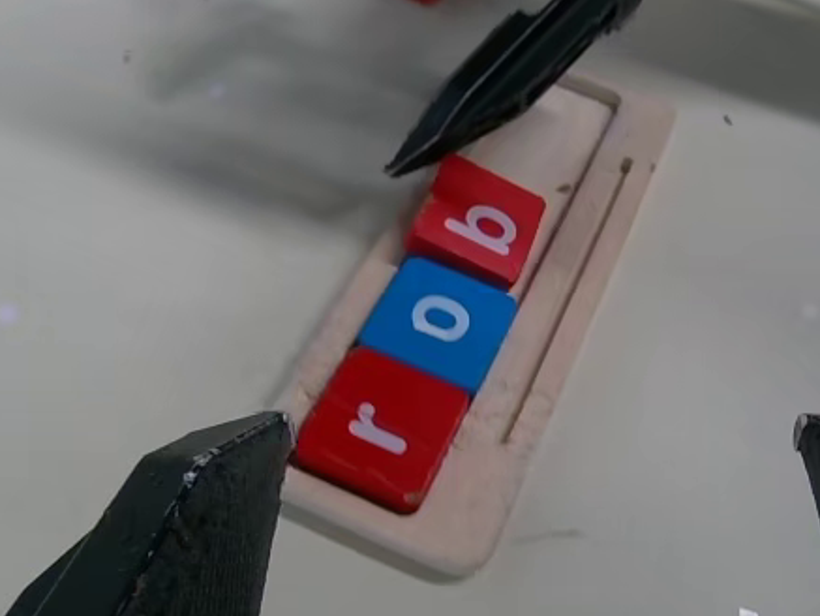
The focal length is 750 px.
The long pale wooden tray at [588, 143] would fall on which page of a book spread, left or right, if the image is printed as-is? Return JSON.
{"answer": "right"}
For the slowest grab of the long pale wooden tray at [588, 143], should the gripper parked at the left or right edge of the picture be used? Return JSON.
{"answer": "left"}
